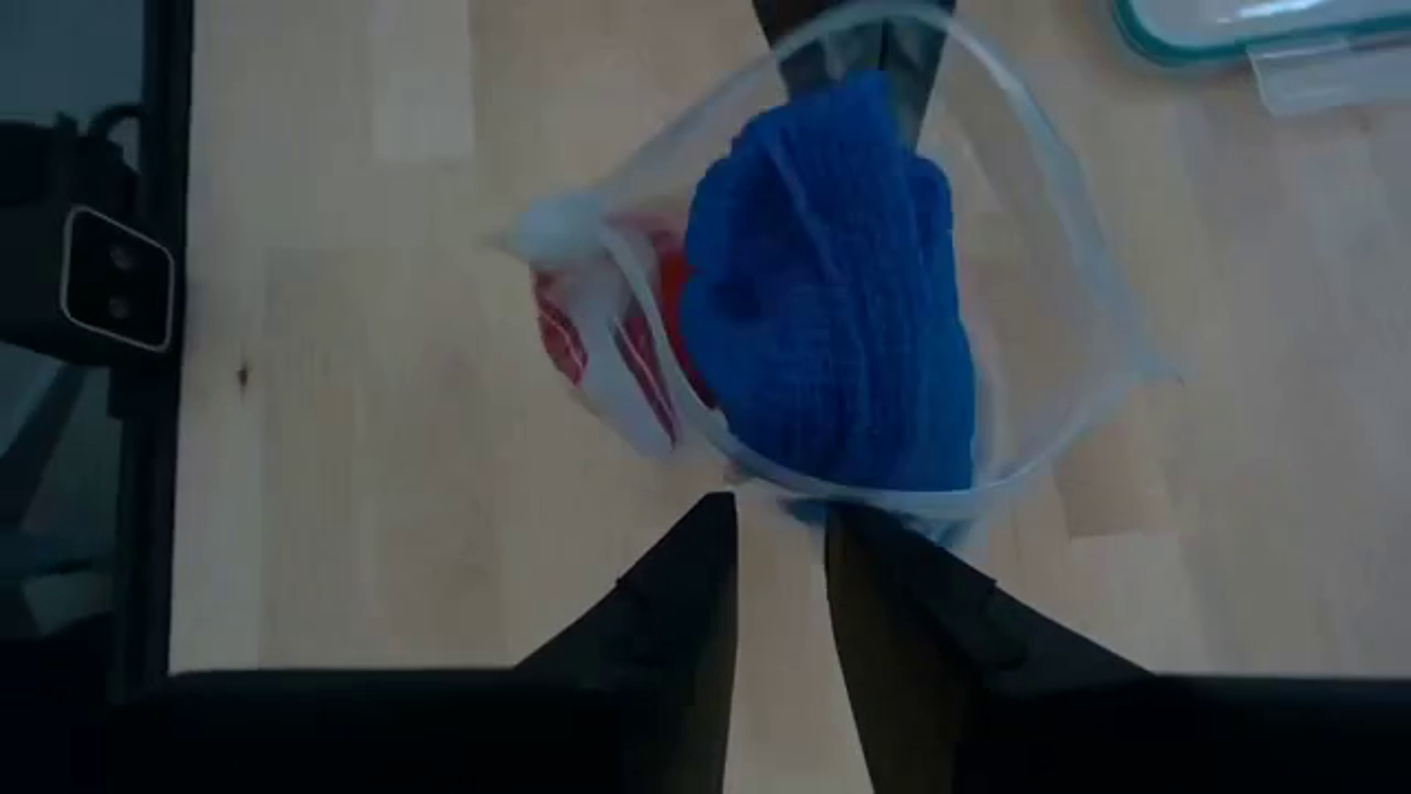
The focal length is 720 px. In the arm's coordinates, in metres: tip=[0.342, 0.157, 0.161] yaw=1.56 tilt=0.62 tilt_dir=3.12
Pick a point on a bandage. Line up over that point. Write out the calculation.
Bandage: pixel (836, 290)
Where the gripper would land: (737, 561)
Gap right in the image ≈ 0.008 m
Gap up in the image ≈ 0.031 m
Image right, in the arm's axes = (cos(yaw), sin(yaw)) = (cos(1.56), sin(1.56)) = (0.011, 1.000)
Image up, in the arm's axes = (-sin(yaw), cos(yaw)) = (-1.000, 0.011)
Move = gap right × image right + gap up × image up = 0.008 × (0.011, 1.000) + 0.031 × (-1.000, 0.011) = (-0.031, 0.008) m
New position = tip + move = (0.342, 0.157) + (-0.031, 0.008) = (0.311, 0.165) m
Distance to move = √((-0.031)² + 0.008²) = 0.032 m
Lined up before the move (within 0.02 m)? 0.032 ≥ 0.02, so no
